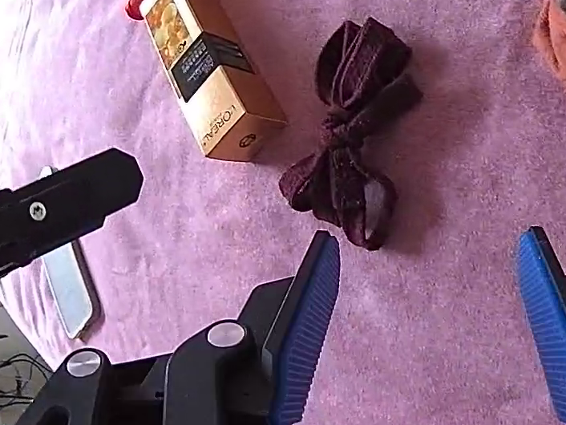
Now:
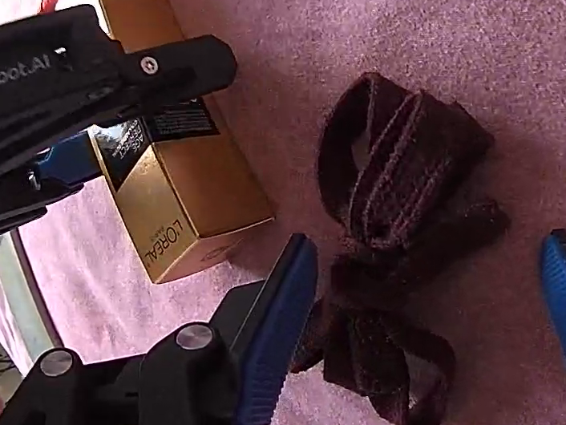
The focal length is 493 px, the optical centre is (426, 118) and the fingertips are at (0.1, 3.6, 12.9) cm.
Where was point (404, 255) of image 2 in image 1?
[363, 107]
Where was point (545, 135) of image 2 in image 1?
[440, 47]
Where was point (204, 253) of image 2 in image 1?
[241, 136]
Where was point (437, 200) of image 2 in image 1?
[379, 76]
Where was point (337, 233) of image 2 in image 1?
[326, 109]
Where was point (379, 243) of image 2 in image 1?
[348, 102]
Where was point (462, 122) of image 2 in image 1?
[393, 37]
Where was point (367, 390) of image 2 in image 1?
[338, 206]
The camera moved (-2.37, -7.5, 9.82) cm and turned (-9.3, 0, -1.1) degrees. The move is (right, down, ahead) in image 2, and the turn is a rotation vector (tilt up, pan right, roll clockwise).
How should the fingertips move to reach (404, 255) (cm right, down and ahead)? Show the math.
Match in image 1: (363, 107)
Lens distortion: small
Without the rotation = (363, 107) rotated by (9.3, 0, 1.1) degrees = (363, 25)
Disparity in y = 25 − 255 = -230 px
Pixels from centre = 25 − 118 = -93 px
Depth = (focal length × move down − pixels from centre × move ahead) / disparity = (493 × (-7.5) − (-93) × 9.82) / (-230) = (-3697.5 − (-913.26)) / (-230) = -2784.24 / (-230) = 12.1 cm
Right of the camera ≈ -0.6 cm
Down from the camera ≈ 3.5 cm
Offset = (right, down, depth) − fingertips = (-0.6, 3.5, 12.1) − (0.1, 3.6, 12.9) = (-0.7, -0.1, -0.8) cm
Between the fingers? yes
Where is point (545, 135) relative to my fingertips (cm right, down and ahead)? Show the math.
Match in image 1: (440, 47)
Lens distortion: small
Without the rotation = (440, 47) rotated by (9.3, 0, 1.1) degrees = (443, -37)
Disparity in y = -37 − 135 = -172 px
Pixels from centre = -37 − 118 = -155 px
Depth = (focal length × move down − pixels from centre × move ahead) / disparity = (493 × (-7.5) − (-155) × 9.82) / (-172) = (-3697.5 − (-1522.1)) / (-172) = -2175.4 / (-172) = 12.6 cm
Right of the camera = (x − centre x) × depth / focal length = (545 − 426) × 12.6 / 493 = 3.0 cm
Down from the camera = (y − centre y) × depth / focal length = (135 − 118) × 12.6 / 493 = 0.4 cm
Offset = (right, down, depth) − fingertips = (3.0, 0.4, 12.6) − (0.1, 3.6, 12.9) = (2.9, -3.2, -0.3) cm
Between the fingers? no
